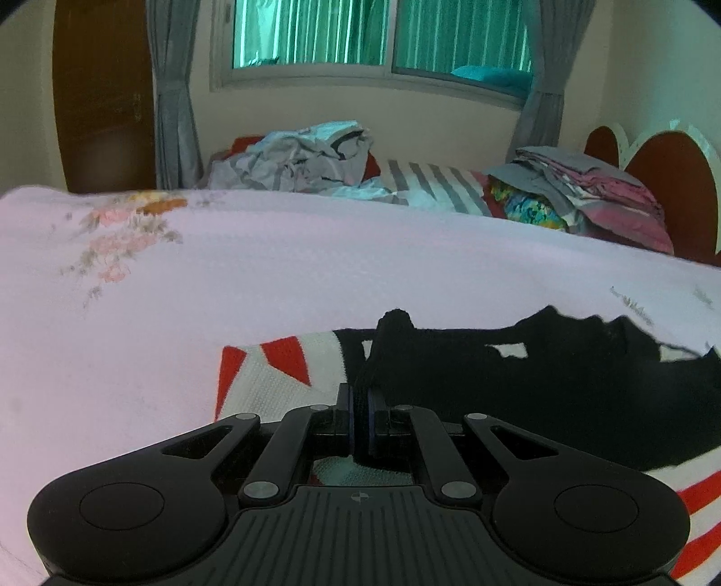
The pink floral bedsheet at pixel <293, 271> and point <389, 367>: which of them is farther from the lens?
the pink floral bedsheet at pixel <293, 271>
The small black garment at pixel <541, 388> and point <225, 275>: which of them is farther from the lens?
point <225, 275>
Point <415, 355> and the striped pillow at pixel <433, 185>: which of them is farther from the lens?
the striped pillow at pixel <433, 185>
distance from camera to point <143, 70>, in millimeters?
1077 millimeters
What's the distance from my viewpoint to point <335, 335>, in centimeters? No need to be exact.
19 centimeters
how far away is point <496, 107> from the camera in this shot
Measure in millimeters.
1374 millimeters
